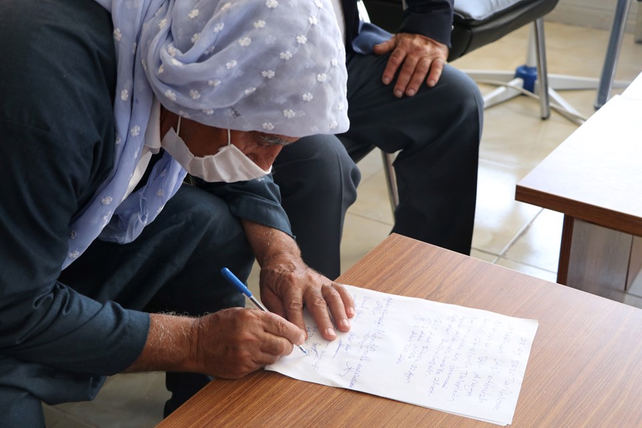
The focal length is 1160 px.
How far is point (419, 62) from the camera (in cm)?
179.8
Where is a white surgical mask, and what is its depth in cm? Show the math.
Position in the image: (212, 163)
Endpoints: (160, 144), (269, 172)
Size in pixels = sqrt((269 - 160)**2 + (172 - 144)**2) = 113 px
Physical size ~ 13.0 cm
Depth = focal length * physical size / size in pixels = 1160 * 13.0 / 113 = 133.5 cm
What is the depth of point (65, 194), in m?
1.24
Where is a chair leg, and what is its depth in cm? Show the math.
Position in the image: (542, 67)
Endpoints: (538, 18), (546, 118)
Size in pixels = sqrt((546 - 538)**2 + (118 - 18)**2) = 100 px
Physical size ~ 23.1 cm
Depth = focal length * physical size / size in pixels = 1160 * 23.1 / 100 = 268.0 cm
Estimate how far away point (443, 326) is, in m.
1.29
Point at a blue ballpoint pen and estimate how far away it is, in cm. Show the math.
Position in the image: (248, 294)
Endpoints: (223, 268), (307, 354)
Size in pixels = sqrt((307 - 223)**2 + (354 - 268)**2) = 120 px
Physical size ~ 13.7 cm
Depth = focal length * physical size / size in pixels = 1160 * 13.7 / 120 = 132.4 cm
